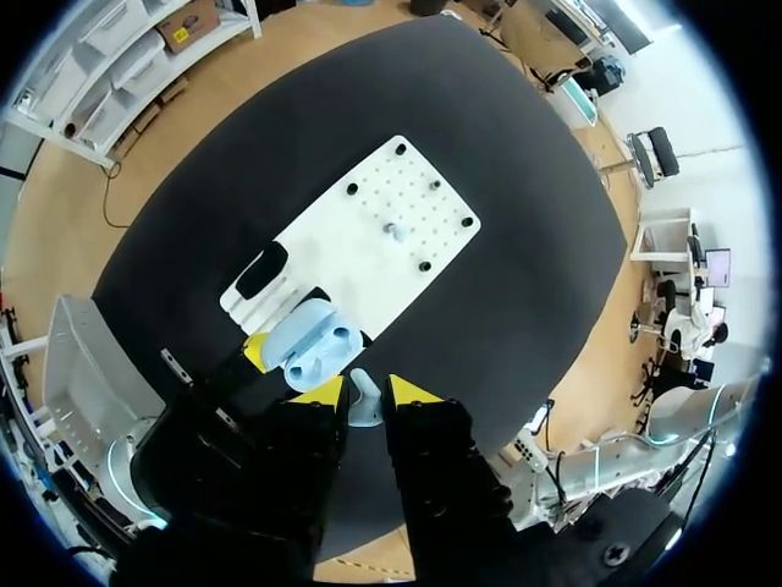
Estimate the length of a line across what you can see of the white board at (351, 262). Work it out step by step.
Actual span ≈ 15.8 cm
Opposite edges: (304, 212), (401, 314)
Apparent span = √((401 − 304)² + (314 − 212)²) = 141 px
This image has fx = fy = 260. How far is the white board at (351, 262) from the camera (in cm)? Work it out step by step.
Distance = focal length × actual span ÷ apparent span = 260 × 15.8 ÷ 141 = 29.1 cm
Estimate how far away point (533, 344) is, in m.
0.344
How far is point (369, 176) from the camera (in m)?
0.280
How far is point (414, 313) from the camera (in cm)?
30.4
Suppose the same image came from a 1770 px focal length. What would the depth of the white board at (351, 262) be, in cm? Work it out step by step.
Distance = focal length × actual span ÷ apparent span = 1770 × 15.8 ÷ 141 = 198.3 cm
